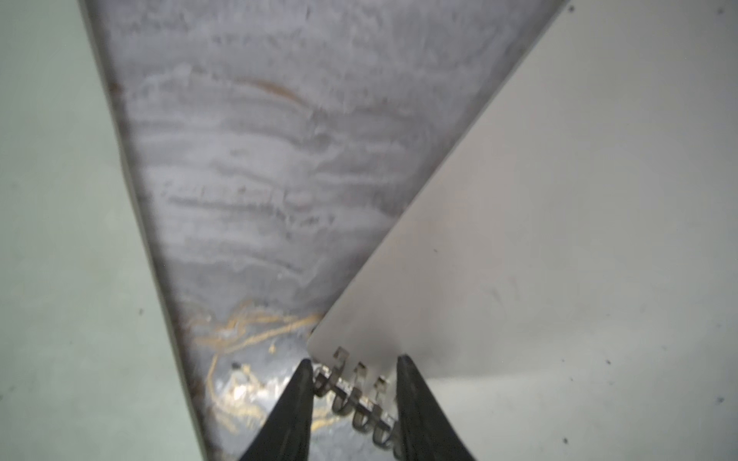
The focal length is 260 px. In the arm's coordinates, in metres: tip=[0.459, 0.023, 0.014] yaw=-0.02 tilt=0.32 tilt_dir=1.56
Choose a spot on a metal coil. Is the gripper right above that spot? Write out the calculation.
Metal coil: at (359, 393)
Spot straight below the gripper: (360, 363)
Gap right in the picture: about -0.001 m
Gap up in the picture: about -0.007 m
Picture right, in the arm's axes = (cos(yaw), sin(yaw)) = (cos(-0.02), sin(-0.02)) = (1.000, -0.020)
Picture up, in the arm's axes = (-sin(yaw), cos(yaw)) = (0.020, 1.000)
Move = gap right * picture right + gap up * picture up = -0.001 * (1.000, -0.020) + (-0.007) * (0.020, 1.000) = (-0.001, -0.007) m
Target = tip + move = (0.459, 0.023) + (-0.001, -0.007) = (0.458, 0.016) m
Length of the move = sqrt((-0.001)^2 + (-0.007)^2) = 0.007 m
Lined up (within 0.02 m)? 0.007 < 0.02, so yes
